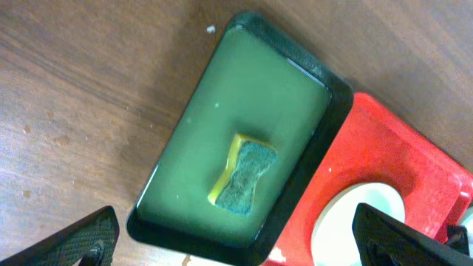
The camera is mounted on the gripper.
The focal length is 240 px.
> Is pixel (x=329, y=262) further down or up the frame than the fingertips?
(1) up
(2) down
2
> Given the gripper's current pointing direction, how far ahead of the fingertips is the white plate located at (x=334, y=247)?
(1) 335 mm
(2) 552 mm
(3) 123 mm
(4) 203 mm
4
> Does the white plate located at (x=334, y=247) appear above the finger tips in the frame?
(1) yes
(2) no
2
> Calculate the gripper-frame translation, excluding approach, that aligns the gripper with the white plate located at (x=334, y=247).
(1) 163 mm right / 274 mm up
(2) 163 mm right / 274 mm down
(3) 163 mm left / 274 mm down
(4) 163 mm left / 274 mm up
2
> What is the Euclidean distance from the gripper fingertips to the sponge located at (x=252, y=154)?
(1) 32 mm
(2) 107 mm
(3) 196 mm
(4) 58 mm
3
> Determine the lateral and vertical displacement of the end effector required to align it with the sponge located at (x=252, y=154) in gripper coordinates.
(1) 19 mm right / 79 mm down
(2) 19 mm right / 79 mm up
1
